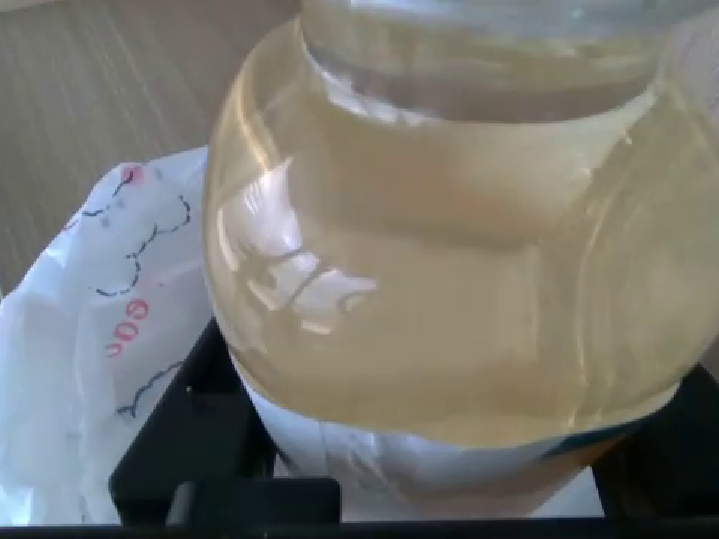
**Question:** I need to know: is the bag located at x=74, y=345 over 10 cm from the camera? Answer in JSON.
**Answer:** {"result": true}

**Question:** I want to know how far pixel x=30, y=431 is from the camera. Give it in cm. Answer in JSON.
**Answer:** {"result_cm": 18.1}

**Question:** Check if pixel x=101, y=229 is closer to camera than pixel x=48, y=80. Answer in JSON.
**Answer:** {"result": true}

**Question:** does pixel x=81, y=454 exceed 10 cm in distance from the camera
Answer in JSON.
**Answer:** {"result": true}

